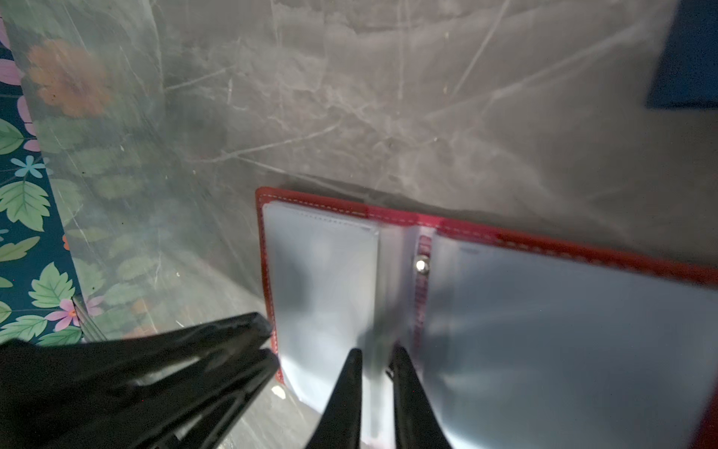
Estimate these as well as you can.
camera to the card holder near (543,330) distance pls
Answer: 7.2 cm
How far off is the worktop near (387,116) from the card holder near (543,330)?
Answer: 7.6 cm
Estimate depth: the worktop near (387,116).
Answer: 8.3 cm
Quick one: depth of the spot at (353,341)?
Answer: 10.6 cm
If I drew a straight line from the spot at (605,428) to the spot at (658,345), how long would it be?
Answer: 2.7 cm
